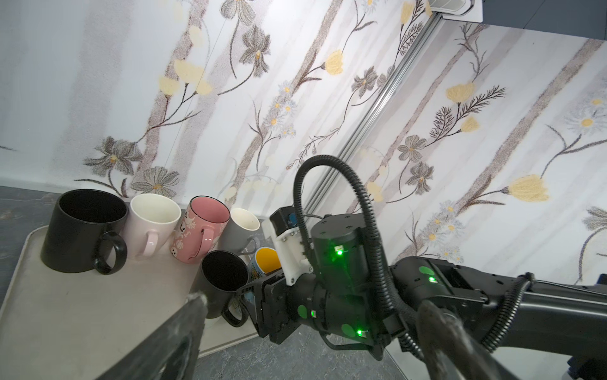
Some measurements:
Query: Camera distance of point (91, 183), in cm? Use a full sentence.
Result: Seen from the camera, point (91, 183) lies at a depth of 48.3cm.
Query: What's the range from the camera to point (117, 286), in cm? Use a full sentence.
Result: Looking through the camera, point (117, 286) is about 35.2cm away.
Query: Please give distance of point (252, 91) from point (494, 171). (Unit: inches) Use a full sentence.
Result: distance from point (252, 91) to point (494, 171) is roughly 28.6in
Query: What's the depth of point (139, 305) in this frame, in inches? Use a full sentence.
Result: The distance from the camera to point (139, 305) is 13.7in.
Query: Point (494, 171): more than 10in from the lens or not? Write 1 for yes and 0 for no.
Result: 1
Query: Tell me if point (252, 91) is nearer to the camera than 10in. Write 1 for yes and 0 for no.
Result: 0
